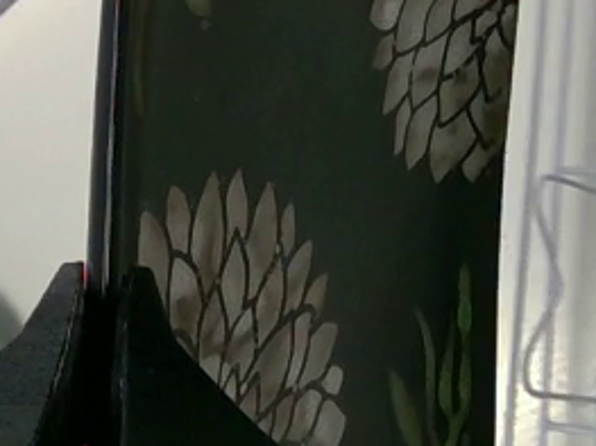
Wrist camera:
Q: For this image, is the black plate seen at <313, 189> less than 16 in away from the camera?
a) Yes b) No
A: a)
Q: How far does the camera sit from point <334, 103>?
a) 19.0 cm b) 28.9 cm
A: a)
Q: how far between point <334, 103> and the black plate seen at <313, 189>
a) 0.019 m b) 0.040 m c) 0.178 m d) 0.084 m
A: a)
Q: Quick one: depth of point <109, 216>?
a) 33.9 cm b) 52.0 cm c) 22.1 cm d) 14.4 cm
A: d)
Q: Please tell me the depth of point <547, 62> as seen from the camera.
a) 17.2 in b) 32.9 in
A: a)
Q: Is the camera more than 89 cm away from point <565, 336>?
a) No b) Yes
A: a)
